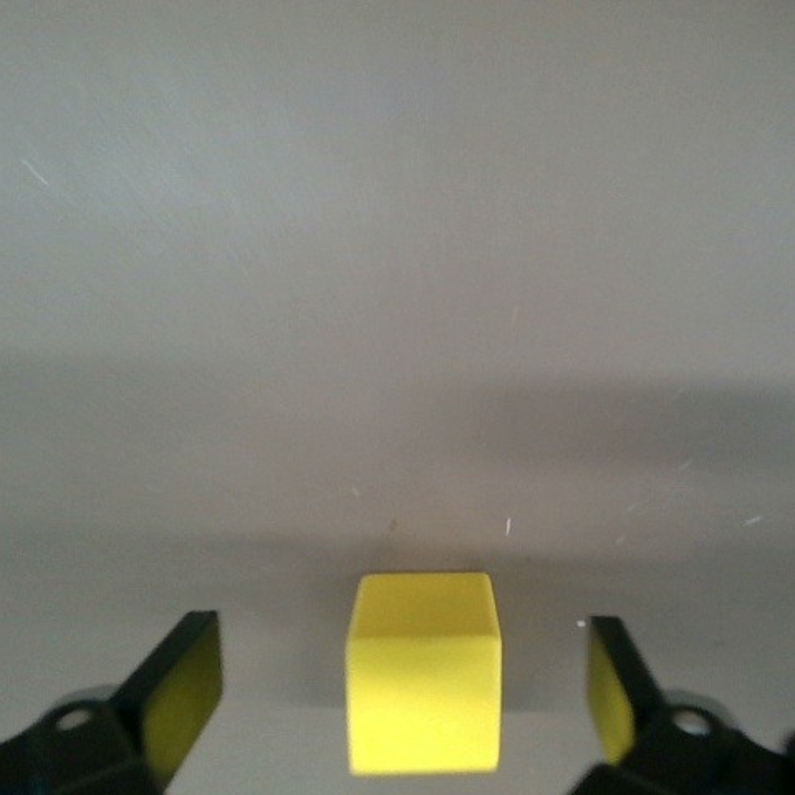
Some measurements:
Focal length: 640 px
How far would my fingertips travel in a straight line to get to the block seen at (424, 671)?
It's 0.042 meters.
